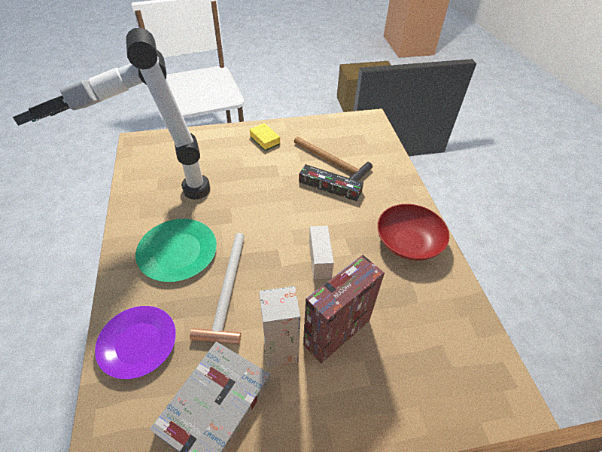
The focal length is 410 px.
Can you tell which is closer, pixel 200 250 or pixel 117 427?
pixel 117 427

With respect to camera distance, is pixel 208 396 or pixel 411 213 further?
pixel 411 213

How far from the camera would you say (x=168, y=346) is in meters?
0.90

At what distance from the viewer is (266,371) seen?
84.6cm

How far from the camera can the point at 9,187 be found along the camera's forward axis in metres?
2.34

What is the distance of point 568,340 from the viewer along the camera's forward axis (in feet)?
5.91

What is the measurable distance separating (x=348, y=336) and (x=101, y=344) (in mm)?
544

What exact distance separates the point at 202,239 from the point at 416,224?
0.60 meters

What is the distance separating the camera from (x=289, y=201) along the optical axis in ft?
3.99

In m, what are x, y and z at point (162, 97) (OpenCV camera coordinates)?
(-0.327, -0.303, 0.961)

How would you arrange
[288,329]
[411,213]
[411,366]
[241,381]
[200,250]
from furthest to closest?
[411,213] → [200,250] → [411,366] → [241,381] → [288,329]

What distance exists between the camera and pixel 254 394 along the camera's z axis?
81.6cm

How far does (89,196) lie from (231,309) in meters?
1.72

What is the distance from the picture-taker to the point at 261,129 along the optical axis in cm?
138.8

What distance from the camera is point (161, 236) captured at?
3.634ft

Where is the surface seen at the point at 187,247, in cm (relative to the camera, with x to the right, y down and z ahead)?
(-30.3, 5.7, 109.0)

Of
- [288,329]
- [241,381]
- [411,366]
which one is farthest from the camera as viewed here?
[411,366]

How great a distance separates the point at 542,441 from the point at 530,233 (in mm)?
1895

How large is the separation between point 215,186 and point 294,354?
60.6 centimetres

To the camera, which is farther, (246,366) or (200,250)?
(200,250)

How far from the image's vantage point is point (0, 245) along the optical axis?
207.4 cm

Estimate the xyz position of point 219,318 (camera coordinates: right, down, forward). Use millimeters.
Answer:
(-187, 211, 933)

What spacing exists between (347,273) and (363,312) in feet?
0.41
